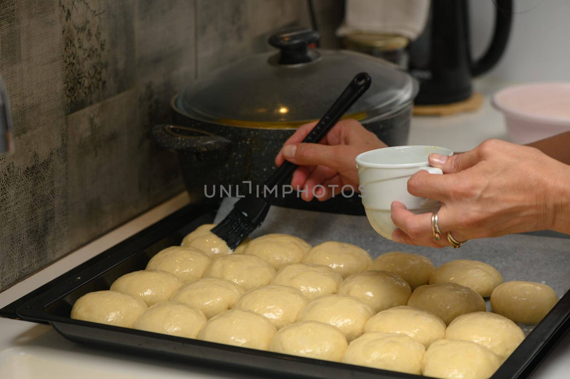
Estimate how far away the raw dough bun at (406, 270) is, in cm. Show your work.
Opposite edges: (376, 257), (428, 283)
True span ≈ 4.9 cm
Span in pixels = √((428 - 376)² + (283 - 257)²) = 58 px
Focal length ≈ 1440 px
Depth = focal length × true span / span in pixels = 1440 × 4.9 / 58 = 121.7 cm
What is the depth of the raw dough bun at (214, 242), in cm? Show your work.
Opposite edges: (187, 234), (242, 252)
True span ≈ 5.0 cm
Span in pixels = √((242 - 187)² + (252 - 234)²) = 58 px
Depth = focal length × true span / span in pixels = 1440 × 5.0 / 58 = 124.1 cm
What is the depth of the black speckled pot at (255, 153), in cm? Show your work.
Opposite edges: (153, 139), (410, 131)
True span ≈ 23.0 cm
Span in pixels = √((410 - 153)² + (139 - 131)²) = 257 px
Depth = focal length × true span / span in pixels = 1440 × 23.0 / 257 = 128.9 cm
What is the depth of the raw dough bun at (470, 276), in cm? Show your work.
Opposite edges: (436, 268), (500, 284)
True span ≈ 5.5 cm
Span in pixels = √((500 - 436)² + (284 - 268)²) = 66 px
Depth = focal length × true span / span in pixels = 1440 × 5.5 / 66 = 120.0 cm
